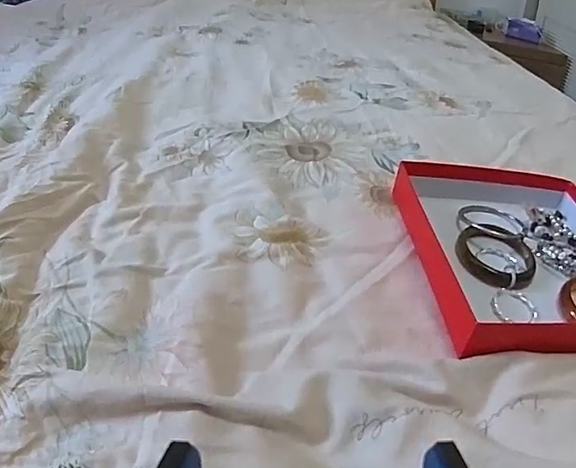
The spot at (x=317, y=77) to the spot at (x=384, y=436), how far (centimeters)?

Approx. 62.6 cm

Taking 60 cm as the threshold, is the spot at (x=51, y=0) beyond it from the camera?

Yes

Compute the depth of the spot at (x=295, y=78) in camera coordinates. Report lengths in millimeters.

Approx. 761 mm

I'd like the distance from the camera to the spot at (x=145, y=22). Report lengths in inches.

Approx. 43.4 in

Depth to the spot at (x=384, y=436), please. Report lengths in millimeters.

Approx. 268 mm

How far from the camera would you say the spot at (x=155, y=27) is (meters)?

Approx. 1.064 m

